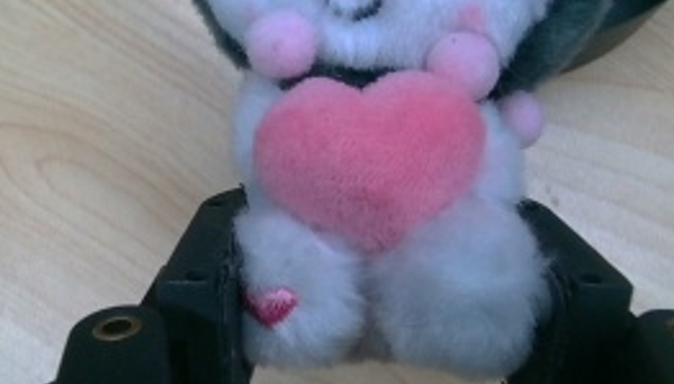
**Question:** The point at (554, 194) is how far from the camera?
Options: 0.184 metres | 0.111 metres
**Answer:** 0.184 metres

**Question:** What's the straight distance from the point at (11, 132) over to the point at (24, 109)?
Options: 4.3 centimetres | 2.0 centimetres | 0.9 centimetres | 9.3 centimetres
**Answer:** 0.9 centimetres

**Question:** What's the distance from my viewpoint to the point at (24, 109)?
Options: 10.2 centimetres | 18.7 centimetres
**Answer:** 18.7 centimetres

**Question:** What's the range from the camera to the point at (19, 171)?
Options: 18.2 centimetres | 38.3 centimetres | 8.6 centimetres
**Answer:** 18.2 centimetres

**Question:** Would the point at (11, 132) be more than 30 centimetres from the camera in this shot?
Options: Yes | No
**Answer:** No

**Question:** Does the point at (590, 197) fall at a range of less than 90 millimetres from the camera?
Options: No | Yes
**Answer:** No

